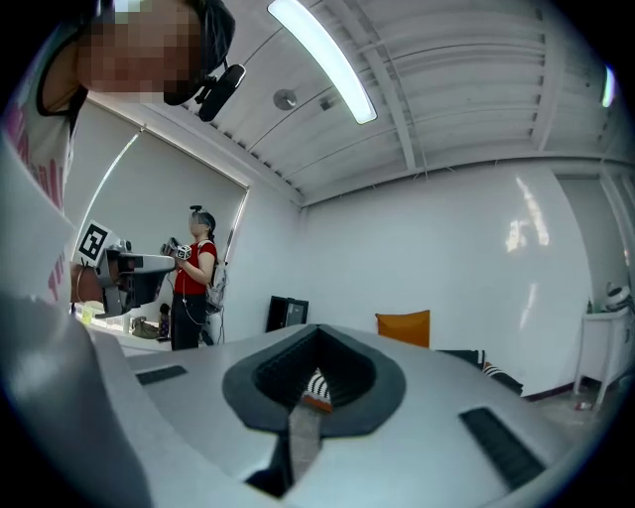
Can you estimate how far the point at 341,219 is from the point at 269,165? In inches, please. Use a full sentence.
As the crow flies, the point at 269,165 to the point at 341,219 is 52.6 inches.

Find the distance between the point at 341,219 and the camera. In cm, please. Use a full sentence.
From where the picture was taken, the point at 341,219 is about 215.0 centimetres away.

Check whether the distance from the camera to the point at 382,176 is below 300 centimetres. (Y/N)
Y

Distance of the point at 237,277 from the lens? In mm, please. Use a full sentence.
Looking through the camera, the point at 237,277 is about 1688 millimetres away.

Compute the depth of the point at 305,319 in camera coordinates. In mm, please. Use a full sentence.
The depth of the point at 305,319 is 1340 millimetres.

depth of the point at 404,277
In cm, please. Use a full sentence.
Measured from the camera, the point at 404,277 is 144.1 centimetres away.

